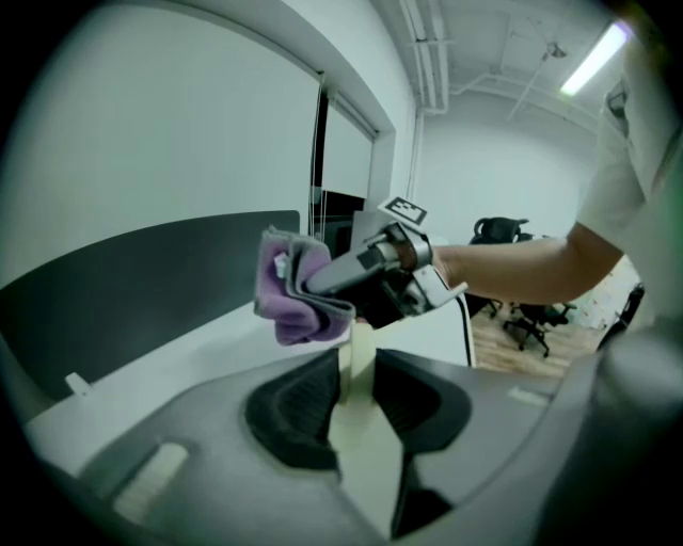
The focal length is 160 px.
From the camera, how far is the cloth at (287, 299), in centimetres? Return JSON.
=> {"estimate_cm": 14.9}
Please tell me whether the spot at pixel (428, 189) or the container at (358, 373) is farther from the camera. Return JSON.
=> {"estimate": "spot at pixel (428, 189)"}
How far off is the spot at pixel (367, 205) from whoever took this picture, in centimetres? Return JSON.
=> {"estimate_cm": 152.4}
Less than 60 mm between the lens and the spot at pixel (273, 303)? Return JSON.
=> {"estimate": false}
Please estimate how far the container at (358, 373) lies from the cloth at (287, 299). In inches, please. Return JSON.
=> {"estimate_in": 3.7}
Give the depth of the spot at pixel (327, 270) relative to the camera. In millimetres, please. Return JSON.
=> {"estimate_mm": 161}
